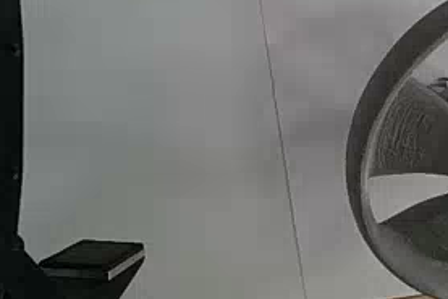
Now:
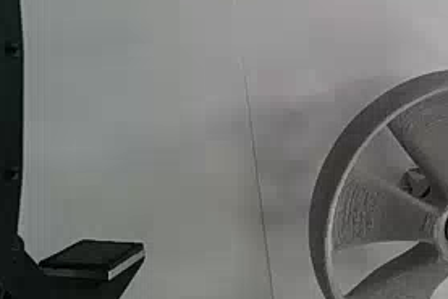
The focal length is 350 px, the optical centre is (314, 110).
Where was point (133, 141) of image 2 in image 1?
[145, 58]
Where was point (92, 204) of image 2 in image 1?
[110, 124]
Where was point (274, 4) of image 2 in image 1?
out of view
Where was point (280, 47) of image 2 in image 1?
out of view
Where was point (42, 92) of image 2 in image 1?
[48, 8]
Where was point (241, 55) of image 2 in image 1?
out of view
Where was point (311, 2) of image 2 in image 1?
out of view
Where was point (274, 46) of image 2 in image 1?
out of view
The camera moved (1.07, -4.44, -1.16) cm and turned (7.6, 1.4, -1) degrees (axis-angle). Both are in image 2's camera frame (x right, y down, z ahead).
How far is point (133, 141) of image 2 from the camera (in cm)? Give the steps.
Same point in image 1: (145, 58)
Lens distortion: small
With the camera's turn undone = (145, 58) rotated by (-7.6, -1.4, 1) degrees = (137, 101)
Disparity in y = 101 - 141 = -40 px
Pixels from centre = 101 - 110 = -9 px
Depth = (focal length * move down - pixels from centre * move ahead) / disparity = (350 * (-4.44) - (-9) * (-1.16)) / (-40) = (-1554 - 10.44) / (-40) = -1564.44 / (-40) = 39.1 cm
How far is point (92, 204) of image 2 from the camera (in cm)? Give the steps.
Same point in image 1: (110, 124)
Lens distortion: small
With the camera's turn undone = (110, 124) rotated by (-7.6, -1.4, 1) degrees = (95, 168)
Disparity in y = 168 - 204 = -36 px
Pixels from centre = 168 - 110 = 58 px
Depth = (focal length * move down - pixels from centre * move ahead) / disparity = (350 * (-4.44) - 58 * (-1.16)) / (-36) = (-1554 - (-67.28)) / (-36) = -1486.72 / (-36) = 41.3 cm
